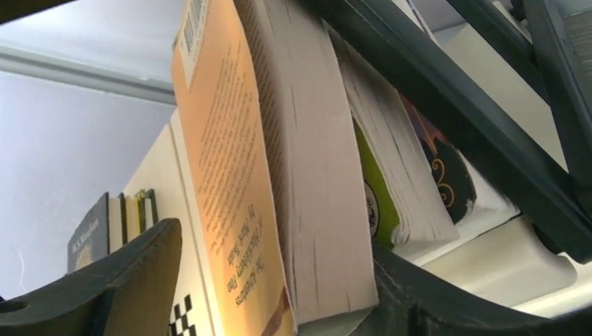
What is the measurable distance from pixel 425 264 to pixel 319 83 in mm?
101

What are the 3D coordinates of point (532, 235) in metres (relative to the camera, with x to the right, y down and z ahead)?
(0.083, 0.024, 0.158)

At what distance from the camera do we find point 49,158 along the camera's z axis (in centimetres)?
65.0

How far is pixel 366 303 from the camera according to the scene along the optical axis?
0.327 feet

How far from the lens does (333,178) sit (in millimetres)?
112

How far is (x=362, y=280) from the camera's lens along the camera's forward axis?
10.2cm

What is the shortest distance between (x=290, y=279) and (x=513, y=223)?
0.336 feet

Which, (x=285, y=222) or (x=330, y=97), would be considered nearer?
(x=285, y=222)

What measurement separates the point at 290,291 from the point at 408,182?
0.062m

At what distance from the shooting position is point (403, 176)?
141 millimetres

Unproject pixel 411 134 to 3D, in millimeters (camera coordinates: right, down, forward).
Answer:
(41, -12, 158)

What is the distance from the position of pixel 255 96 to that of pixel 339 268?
0.051 m

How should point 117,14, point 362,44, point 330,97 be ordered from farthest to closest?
point 117,14
point 362,44
point 330,97

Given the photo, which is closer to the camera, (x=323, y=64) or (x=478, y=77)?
(x=323, y=64)

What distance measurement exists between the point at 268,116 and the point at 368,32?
49 mm

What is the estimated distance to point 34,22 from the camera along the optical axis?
53.0 cm

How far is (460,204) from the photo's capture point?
14.4 cm

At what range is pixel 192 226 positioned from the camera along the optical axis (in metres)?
0.353

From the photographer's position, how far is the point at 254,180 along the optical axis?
4.56 inches

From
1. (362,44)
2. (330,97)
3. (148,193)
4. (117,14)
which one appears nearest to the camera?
(330,97)

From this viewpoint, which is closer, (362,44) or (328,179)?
(328,179)

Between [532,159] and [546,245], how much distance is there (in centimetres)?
3.5

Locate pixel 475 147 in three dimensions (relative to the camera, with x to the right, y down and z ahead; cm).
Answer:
(5.8, -0.6, 14.6)
